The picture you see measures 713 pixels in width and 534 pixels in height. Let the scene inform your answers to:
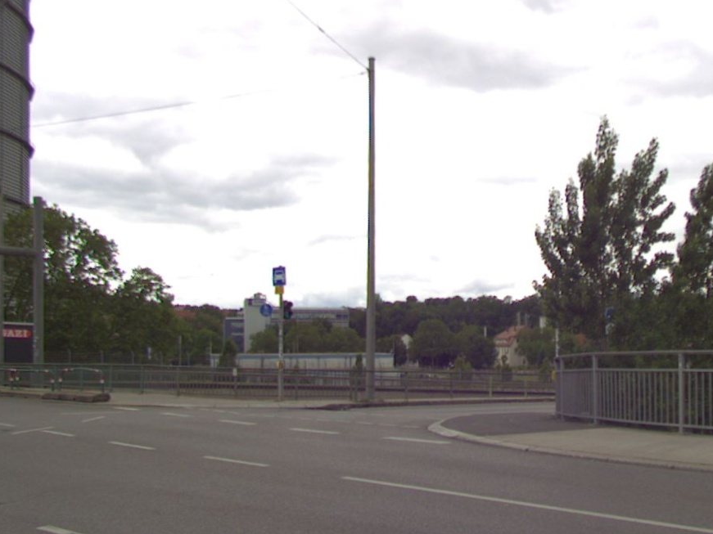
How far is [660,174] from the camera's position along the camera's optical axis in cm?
1665

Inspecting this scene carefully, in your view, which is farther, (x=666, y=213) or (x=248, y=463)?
(x=666, y=213)

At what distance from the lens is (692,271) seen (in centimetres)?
2017

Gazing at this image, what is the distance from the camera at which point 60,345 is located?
63739 mm

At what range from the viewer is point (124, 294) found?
68.1 meters

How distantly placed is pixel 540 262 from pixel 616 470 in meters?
7.69

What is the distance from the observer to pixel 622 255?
1653 cm

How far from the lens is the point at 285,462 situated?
11.2 metres

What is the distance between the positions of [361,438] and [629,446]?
4975 mm

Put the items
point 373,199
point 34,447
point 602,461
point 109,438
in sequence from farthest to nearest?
1. point 373,199
2. point 109,438
3. point 34,447
4. point 602,461

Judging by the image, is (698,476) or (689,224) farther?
(689,224)

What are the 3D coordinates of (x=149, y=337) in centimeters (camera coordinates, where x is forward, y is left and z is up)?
(7554, 1855, -627)

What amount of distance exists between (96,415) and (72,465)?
1063cm

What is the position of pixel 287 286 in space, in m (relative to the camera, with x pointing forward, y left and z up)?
(25.96, 2.10, -0.61)

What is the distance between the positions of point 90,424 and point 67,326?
158 feet

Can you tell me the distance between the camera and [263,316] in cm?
2611

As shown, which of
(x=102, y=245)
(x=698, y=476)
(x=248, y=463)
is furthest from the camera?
(x=102, y=245)

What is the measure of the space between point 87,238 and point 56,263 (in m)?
9.60

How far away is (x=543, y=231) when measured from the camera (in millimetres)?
17424

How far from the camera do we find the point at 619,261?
17184 mm

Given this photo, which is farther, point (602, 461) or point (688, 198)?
point (688, 198)

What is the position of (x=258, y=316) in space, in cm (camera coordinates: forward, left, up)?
(2571, 300, -151)

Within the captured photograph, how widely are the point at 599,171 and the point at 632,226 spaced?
1.32m
